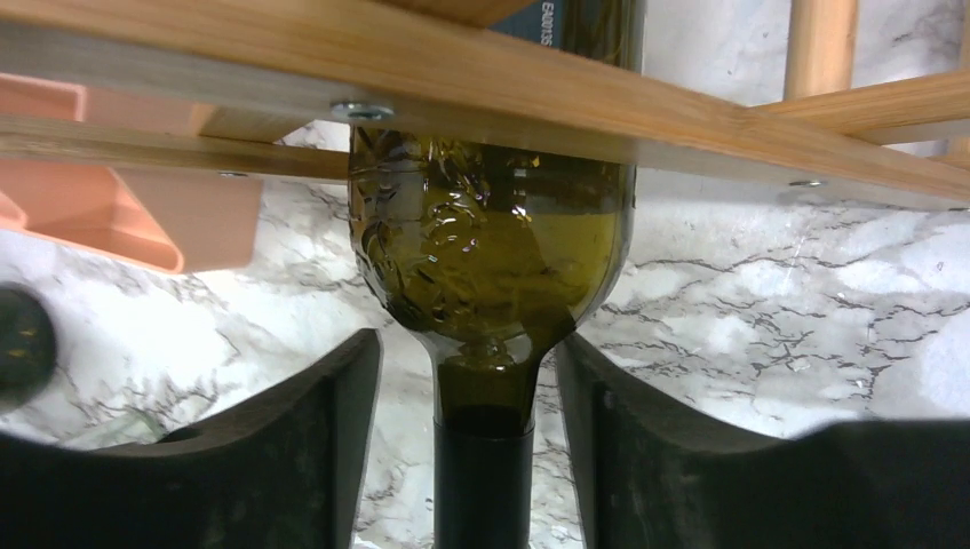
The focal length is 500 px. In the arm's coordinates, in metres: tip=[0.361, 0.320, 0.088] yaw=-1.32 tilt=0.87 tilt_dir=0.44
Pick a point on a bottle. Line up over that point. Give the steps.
Bottle: at (490, 225)
Where the gripper would land: (470, 340)
Offset right in the picture ≈ 0.016 m
Offset up in the picture ≈ 0.030 m
Picture right, in the arm's axes = (cos(yaw), sin(yaw)) = (cos(-1.32), sin(-1.32)) = (0.248, -0.969)
Picture up, in the arm's axes = (-sin(yaw), cos(yaw)) = (0.969, 0.248)
Move = offset right · picture right + offset up · picture up = 0.016 · (0.248, -0.969) + 0.030 · (0.969, 0.248) = (0.033, -0.008) m
Target = tip + move = (0.361, 0.320) + (0.033, -0.008) = (0.394, 0.312) m
Distance to move = √(0.033² + (-0.008)²) = 0.034 m
Lined up already (within 0.02 m)? 0.034 ≥ 0.02, so no
